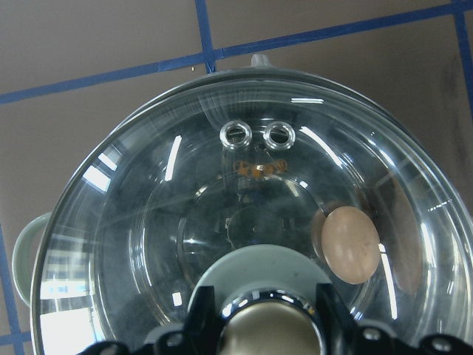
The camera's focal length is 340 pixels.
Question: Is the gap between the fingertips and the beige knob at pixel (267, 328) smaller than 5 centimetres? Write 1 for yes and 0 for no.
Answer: 1

